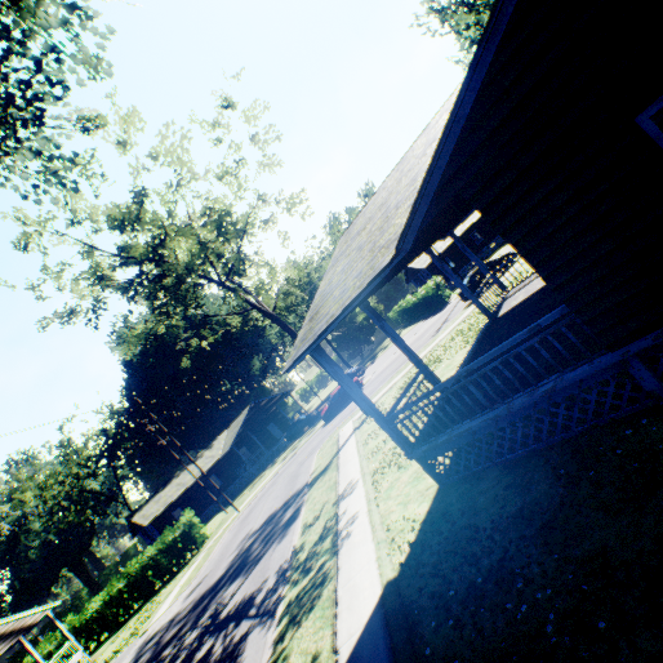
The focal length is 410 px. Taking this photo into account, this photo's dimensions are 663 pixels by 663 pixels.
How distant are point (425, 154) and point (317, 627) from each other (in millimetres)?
10294

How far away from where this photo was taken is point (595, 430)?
269 inches

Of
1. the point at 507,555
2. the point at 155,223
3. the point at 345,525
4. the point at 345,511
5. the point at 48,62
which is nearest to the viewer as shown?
the point at 507,555

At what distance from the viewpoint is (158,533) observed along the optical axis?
1766 inches

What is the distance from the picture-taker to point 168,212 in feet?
70.7

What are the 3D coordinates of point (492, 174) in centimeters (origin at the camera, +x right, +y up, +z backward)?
(236, 230, -596)

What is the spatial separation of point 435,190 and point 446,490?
6.57 metres

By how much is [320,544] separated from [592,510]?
8782 millimetres

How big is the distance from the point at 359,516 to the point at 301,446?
2598 cm

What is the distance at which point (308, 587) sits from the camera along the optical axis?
411 inches

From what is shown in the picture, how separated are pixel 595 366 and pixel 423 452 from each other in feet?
13.4

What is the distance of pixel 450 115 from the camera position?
5.36 meters

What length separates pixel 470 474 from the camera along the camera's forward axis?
29.2 feet

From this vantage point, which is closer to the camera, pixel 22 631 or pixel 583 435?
pixel 583 435

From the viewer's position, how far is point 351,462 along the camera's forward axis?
699 inches

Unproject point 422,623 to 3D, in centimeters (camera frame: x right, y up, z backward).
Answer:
(141, -449, -630)

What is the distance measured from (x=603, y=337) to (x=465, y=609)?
448 cm

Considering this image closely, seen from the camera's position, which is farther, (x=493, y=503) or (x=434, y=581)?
(x=493, y=503)

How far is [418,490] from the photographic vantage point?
10.3 meters

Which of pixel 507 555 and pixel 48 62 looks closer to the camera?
pixel 507 555

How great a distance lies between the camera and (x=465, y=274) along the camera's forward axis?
56.8 m

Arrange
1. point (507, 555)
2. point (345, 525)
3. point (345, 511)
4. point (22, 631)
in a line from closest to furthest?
point (507, 555) < point (345, 525) < point (345, 511) < point (22, 631)

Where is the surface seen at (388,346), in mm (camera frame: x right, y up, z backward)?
(7805, -1953, -55175)
